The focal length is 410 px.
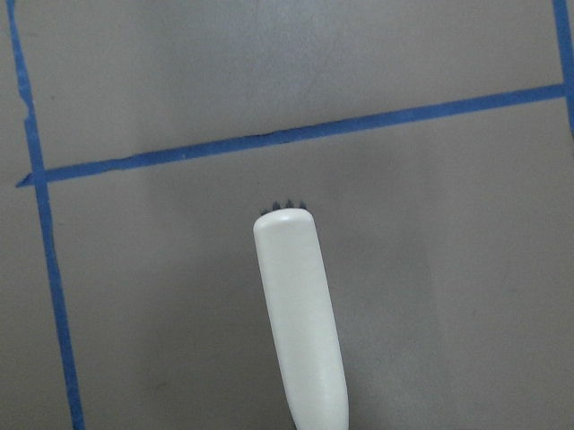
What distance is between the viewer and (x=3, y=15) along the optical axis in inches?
12.36

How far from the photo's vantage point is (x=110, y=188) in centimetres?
31.4

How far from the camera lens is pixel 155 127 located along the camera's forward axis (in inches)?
12.28

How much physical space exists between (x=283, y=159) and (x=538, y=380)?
250mm

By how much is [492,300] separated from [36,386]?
0.35 meters

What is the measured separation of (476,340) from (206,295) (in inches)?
8.03

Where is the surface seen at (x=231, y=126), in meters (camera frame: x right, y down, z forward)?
(-0.042, -0.065, 0.310)

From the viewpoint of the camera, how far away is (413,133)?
1.000ft

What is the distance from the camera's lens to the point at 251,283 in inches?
12.29

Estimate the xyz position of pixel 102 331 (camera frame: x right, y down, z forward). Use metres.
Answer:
(-0.142, 0.091, 0.317)

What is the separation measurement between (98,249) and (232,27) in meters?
0.20

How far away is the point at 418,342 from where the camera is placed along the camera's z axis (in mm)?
309

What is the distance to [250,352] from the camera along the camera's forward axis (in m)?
0.31

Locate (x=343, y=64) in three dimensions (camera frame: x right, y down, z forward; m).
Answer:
(0.040, -0.110, 0.305)

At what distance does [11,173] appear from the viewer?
317 millimetres

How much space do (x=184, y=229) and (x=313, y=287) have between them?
0.12m

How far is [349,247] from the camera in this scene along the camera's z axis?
0.31m

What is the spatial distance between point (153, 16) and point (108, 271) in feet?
0.64
